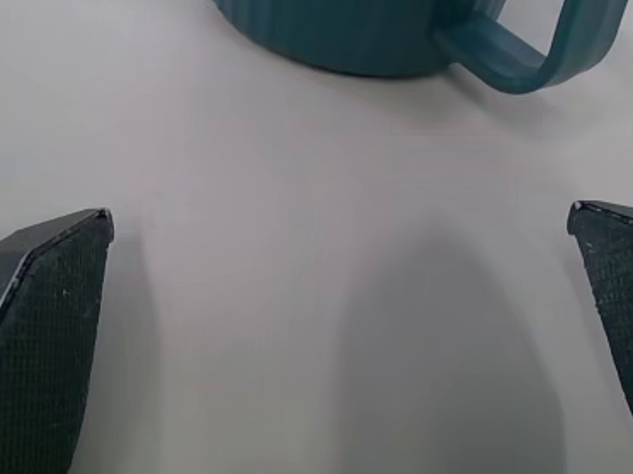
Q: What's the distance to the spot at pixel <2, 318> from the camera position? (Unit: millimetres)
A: approx. 64 mm
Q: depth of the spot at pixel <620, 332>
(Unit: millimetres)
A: approx. 91 mm
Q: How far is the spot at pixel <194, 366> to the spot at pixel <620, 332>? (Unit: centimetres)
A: approx. 5.9 cm
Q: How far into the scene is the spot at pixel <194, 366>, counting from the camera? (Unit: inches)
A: approx. 3.9 in
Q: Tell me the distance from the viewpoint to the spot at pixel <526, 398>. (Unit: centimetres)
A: approx. 10.4 cm
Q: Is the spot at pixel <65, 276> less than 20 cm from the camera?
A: yep
